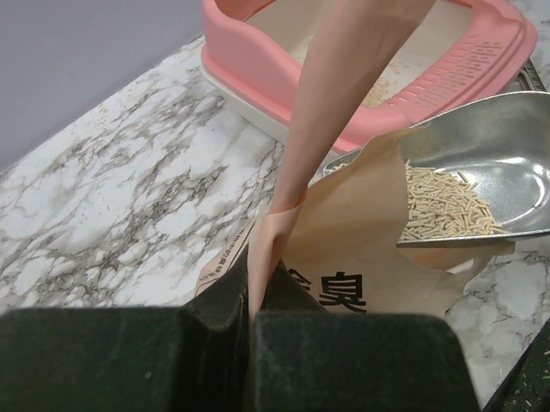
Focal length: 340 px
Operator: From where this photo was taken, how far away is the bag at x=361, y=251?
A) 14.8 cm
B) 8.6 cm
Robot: A) 14.8 cm
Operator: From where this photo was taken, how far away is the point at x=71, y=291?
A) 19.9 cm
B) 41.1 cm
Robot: B) 41.1 cm
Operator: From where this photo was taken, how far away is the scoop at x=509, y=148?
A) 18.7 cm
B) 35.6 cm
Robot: A) 18.7 cm
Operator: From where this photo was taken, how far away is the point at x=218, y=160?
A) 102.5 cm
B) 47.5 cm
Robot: B) 47.5 cm
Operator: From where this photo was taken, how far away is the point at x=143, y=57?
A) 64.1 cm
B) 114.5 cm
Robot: A) 64.1 cm
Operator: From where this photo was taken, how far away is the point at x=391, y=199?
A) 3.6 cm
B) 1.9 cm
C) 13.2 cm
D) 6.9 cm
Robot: C) 13.2 cm
